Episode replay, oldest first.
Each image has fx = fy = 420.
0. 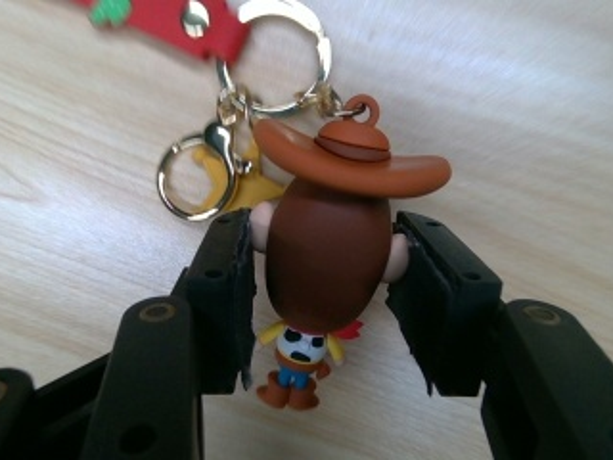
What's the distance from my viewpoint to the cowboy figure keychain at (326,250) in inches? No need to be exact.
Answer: 3 inches, roughly.
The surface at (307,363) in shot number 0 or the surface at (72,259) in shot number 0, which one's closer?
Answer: That's the surface at (307,363) in shot number 0.
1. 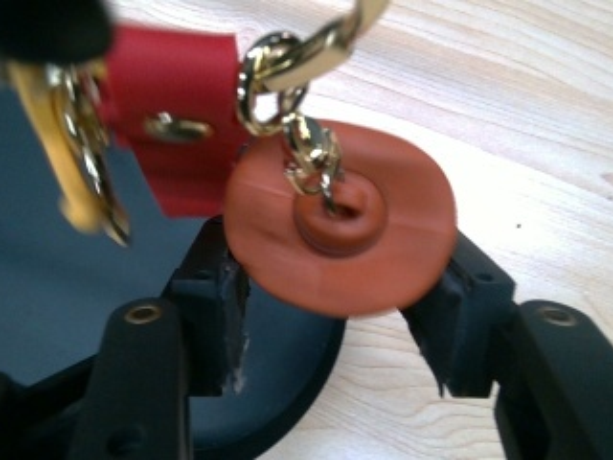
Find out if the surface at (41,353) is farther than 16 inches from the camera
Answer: No.
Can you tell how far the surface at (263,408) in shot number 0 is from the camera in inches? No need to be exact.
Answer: That's 5 inches.
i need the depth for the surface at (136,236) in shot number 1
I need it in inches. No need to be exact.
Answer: Its depth is about 8 inches.
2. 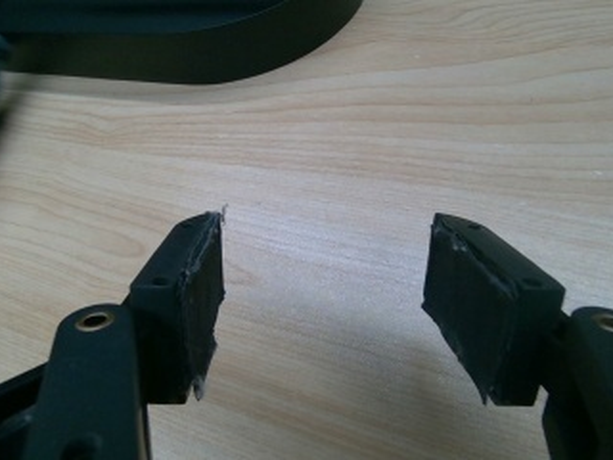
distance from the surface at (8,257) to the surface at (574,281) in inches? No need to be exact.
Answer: About 8 inches apart.
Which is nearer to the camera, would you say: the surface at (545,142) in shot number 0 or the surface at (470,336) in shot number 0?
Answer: That would be the surface at (470,336) in shot number 0.
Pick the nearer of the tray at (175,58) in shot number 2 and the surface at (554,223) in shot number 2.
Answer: The surface at (554,223) in shot number 2.
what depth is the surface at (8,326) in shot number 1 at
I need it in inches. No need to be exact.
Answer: 7 inches, roughly.
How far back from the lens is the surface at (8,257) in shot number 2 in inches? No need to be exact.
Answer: Roughly 7 inches from the viewpoint.
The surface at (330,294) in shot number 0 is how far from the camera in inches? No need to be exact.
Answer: That's 3 inches.
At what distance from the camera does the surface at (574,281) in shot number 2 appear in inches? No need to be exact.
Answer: The surface at (574,281) in shot number 2 sits about 5 inches away.
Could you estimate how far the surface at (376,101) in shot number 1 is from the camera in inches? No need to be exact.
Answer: The depth is 8 inches.
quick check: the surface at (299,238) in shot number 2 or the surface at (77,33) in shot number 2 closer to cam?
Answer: The nearer one is the surface at (299,238) in shot number 2.
